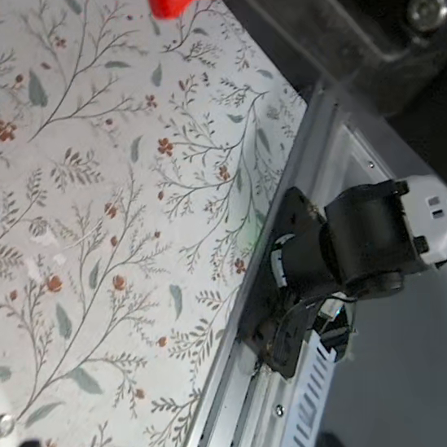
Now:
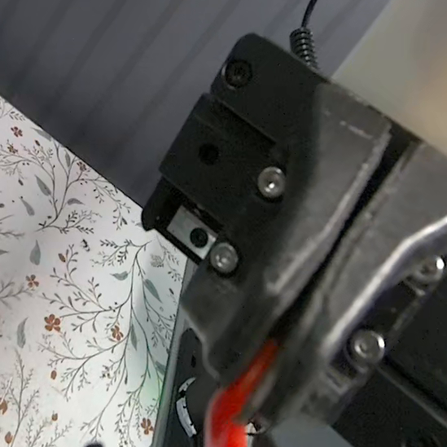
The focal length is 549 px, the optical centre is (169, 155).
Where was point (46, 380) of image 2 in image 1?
[153, 199]
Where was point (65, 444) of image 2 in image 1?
[163, 261]
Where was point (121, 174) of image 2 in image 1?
[250, 15]
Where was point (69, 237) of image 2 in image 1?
[191, 67]
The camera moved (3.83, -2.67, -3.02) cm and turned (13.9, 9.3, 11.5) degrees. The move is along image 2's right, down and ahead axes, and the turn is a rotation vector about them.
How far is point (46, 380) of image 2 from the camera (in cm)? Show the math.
Match in image 1: (153, 199)
Lens distortion: small, but non-square pixels can throw off triangulation
Depth ≈ 49.3 cm
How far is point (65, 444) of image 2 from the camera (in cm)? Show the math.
Match in image 1: (163, 261)
Lens distortion: small, but non-square pixels can throw off triangulation
Depth ≈ 46.5 cm
